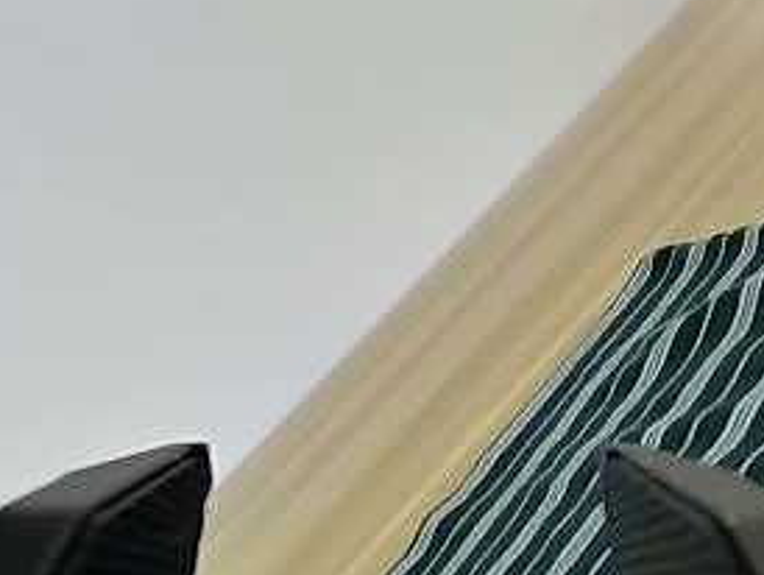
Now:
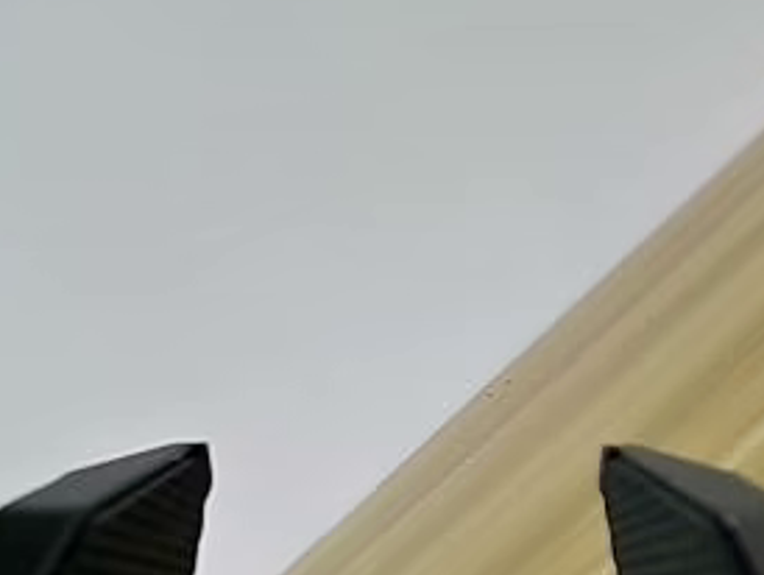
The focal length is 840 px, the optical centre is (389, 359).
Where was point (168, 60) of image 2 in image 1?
out of view
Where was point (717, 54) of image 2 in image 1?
[358, 201]
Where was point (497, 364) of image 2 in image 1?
hidden
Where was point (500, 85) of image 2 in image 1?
[168, 225]
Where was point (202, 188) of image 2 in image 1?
out of view
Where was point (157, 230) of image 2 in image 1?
out of view
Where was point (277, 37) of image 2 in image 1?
out of view
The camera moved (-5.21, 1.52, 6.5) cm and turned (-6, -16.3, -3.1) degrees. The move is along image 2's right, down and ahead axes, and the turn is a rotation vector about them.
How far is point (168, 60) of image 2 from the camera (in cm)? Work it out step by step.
Same point in image 1: out of view, so can't triangulate
Depth ≈ 55.4 cm
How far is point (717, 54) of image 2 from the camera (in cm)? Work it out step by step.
Same point in image 1: (358, 201)
Lens distortion: small
Without the rotation = (358, 201) rotated by (6, 16.3, 3.1) degrees = (616, 106)
Shift in x = 616 − 717 = -101 px
Pixels from centre = 616 − 389 = 227 px
Depth = (focal length × move right − pixels from centre × move ahead) / shift = (840 × (-5.21) − 227 × 6.5) / (-101) = (-4376.4 − 1475.5) / (-101) = -5851.9 / (-101) = 57.9 cm
